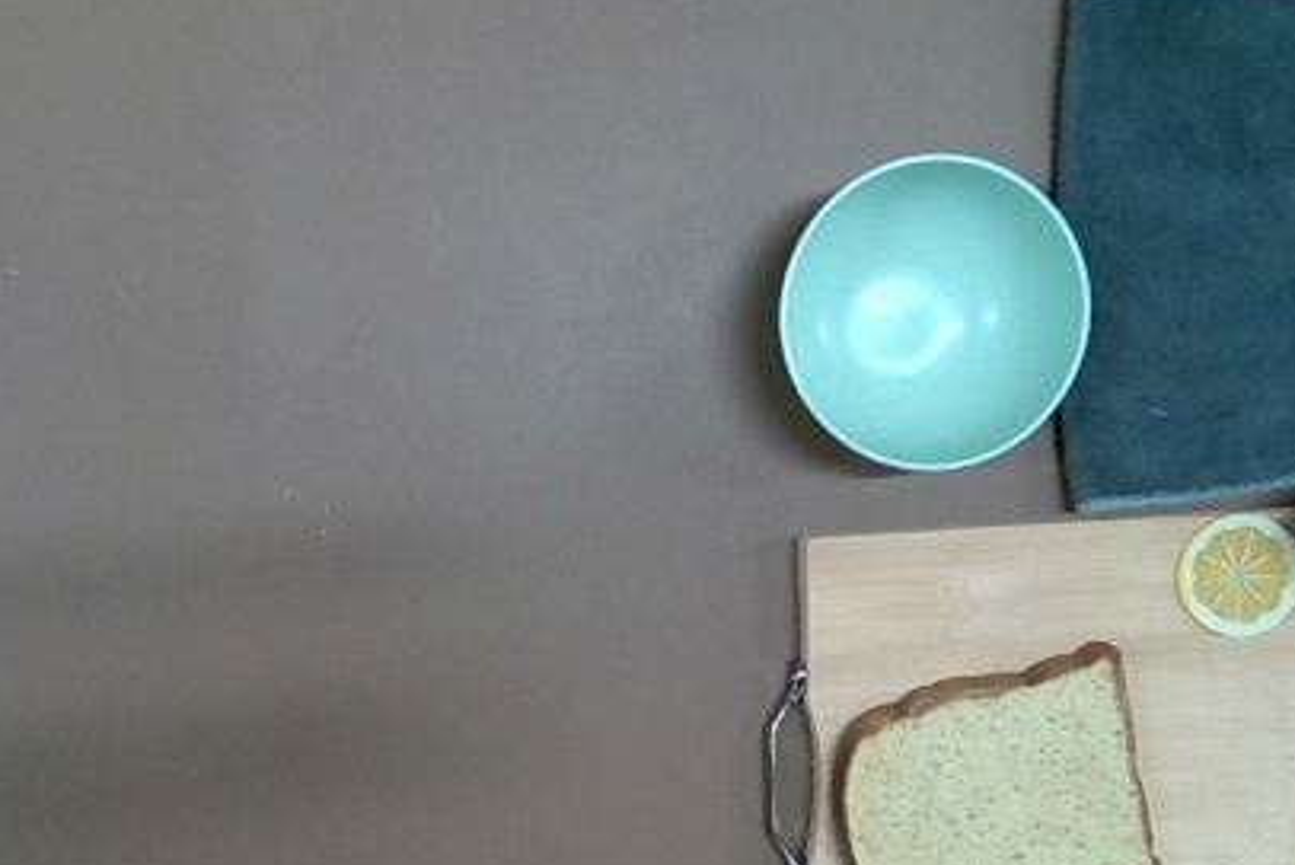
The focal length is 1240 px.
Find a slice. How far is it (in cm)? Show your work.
Position in the image: (993, 796)
Endpoints: (843, 817), (1134, 760)
Span in the image = √((1134 − 843)² + (817 − 760)²) = 297 px
Real span ≈ 13.9 cm
Distance from the camera = focal length × real span ÷ span in the image = 1240 × 13.9 ÷ 297 = 58.0 cm
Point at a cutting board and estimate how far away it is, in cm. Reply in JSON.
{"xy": [907, 608], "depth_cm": 58.2}
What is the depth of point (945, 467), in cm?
53.1
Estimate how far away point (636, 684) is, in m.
0.59
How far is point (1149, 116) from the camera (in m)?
0.56
